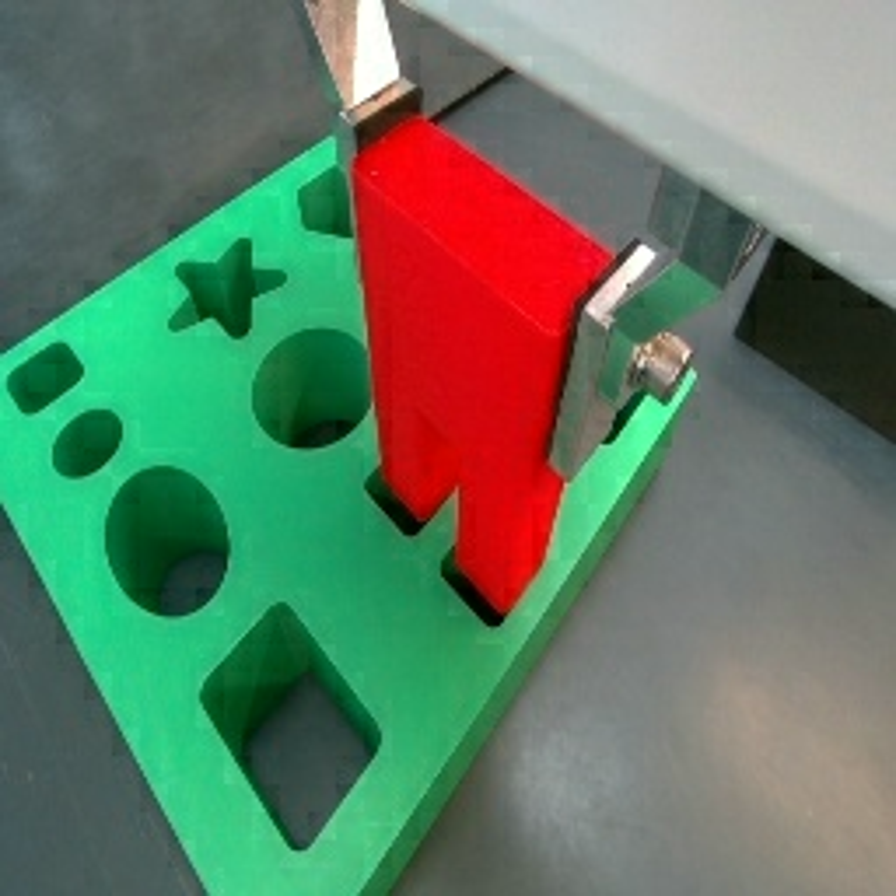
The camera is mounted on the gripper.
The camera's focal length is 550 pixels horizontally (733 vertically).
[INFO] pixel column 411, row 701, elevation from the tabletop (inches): 1.9
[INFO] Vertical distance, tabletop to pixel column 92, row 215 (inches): 1.7
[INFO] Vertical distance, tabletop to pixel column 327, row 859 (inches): 2.0
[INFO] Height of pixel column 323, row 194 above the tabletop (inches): 1.5
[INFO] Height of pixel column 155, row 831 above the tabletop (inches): 0.0
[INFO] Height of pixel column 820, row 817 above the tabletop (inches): 0.0
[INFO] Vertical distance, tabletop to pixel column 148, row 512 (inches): 1.3
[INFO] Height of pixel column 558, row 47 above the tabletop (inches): 7.5
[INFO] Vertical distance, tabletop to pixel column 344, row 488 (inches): 1.9
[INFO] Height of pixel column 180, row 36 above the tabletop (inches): 3.2
